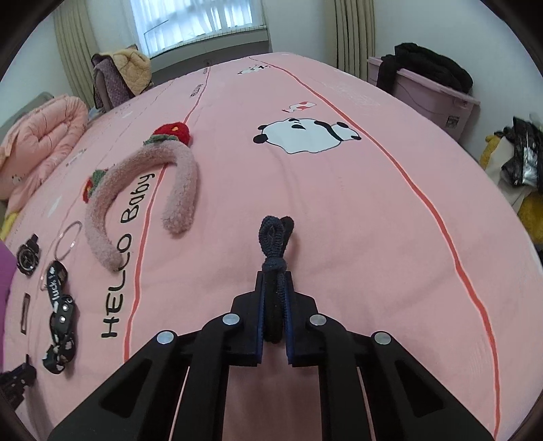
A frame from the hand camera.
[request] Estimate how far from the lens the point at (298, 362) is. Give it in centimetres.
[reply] 6.5 cm
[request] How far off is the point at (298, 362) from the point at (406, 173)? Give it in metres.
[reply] 0.180 m
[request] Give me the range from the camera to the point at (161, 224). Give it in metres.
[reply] 0.171 m
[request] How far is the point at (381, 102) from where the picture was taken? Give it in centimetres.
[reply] 27.5 cm
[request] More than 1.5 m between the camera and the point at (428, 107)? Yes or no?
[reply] No
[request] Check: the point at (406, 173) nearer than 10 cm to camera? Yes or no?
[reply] No
